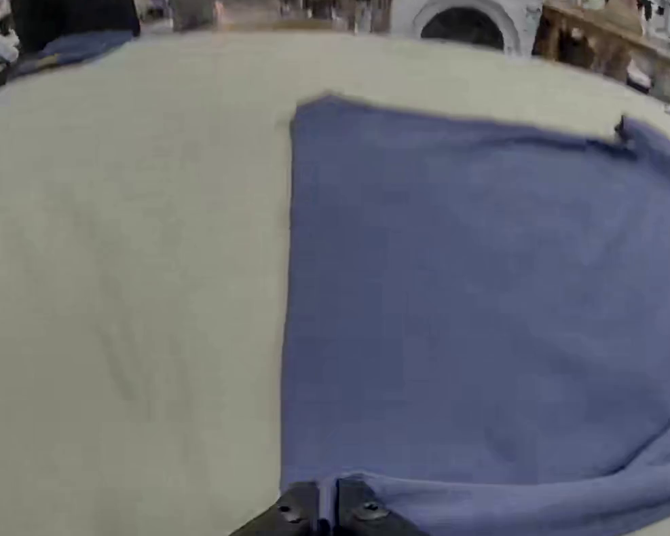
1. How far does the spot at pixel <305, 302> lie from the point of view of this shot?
Depth: 22.0cm.
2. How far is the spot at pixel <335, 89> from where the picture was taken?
I'd estimate 48.4cm.
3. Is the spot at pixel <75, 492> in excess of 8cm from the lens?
Yes
